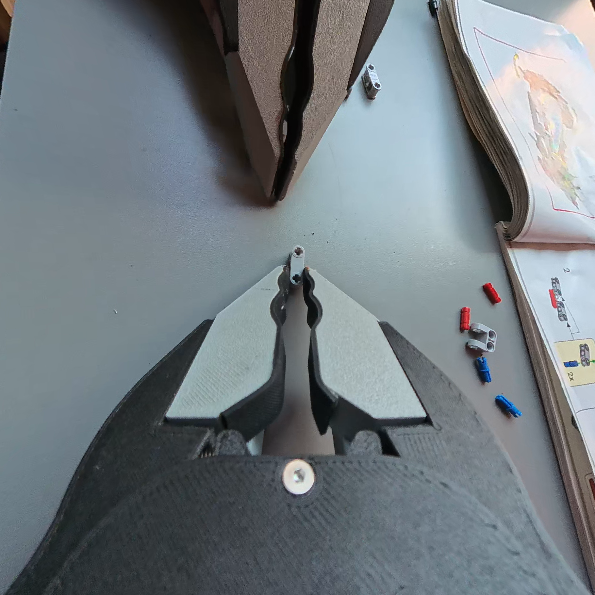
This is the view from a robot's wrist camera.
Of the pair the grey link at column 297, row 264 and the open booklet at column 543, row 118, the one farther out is the open booklet.
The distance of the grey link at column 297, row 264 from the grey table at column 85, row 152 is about 5.0 inches.
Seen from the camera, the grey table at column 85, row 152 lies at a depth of 5.4 inches.
